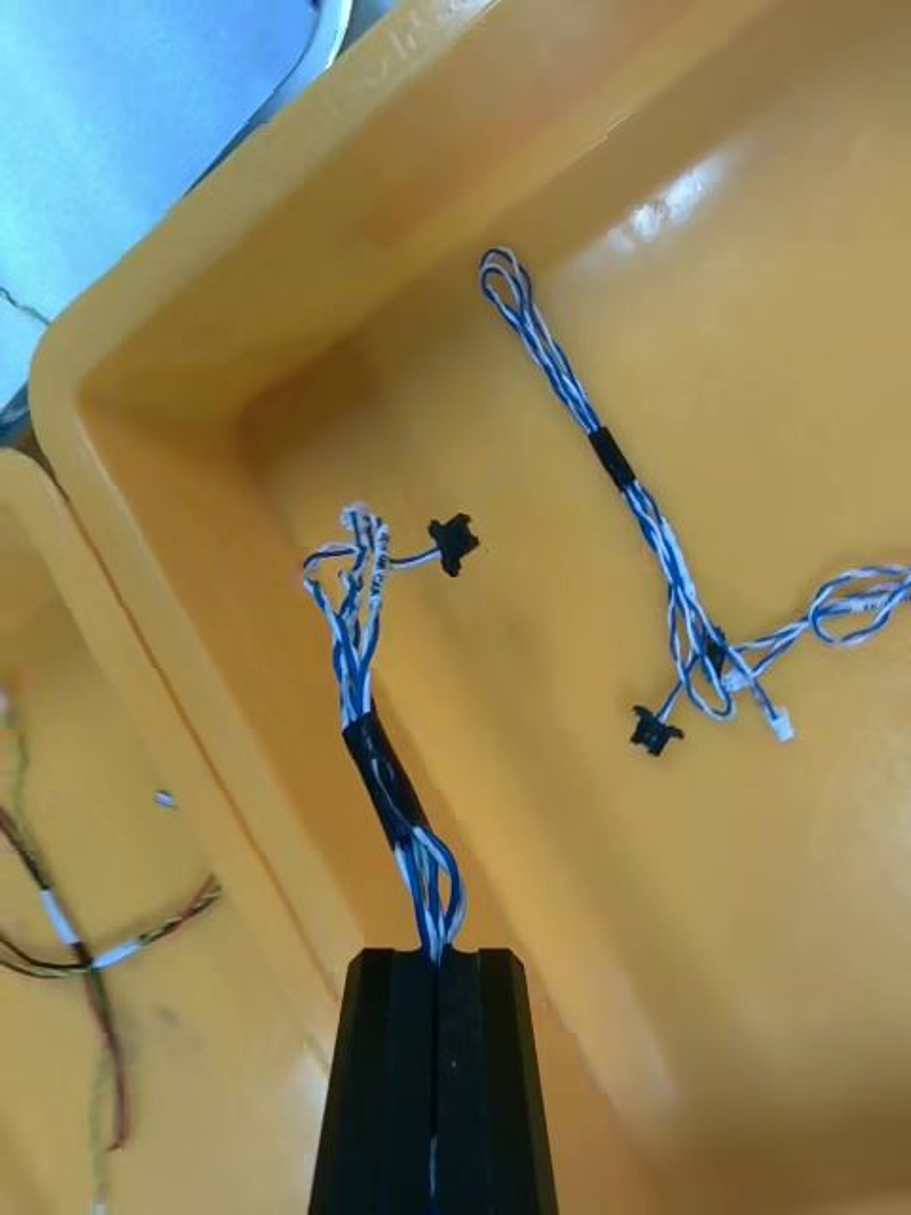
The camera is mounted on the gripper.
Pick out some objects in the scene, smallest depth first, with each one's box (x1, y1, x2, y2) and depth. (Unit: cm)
- yellow plastic bin: [32, 0, 911, 1215], 19.5 cm
- yellow plastic bin: [0, 452, 334, 1215], 28.2 cm

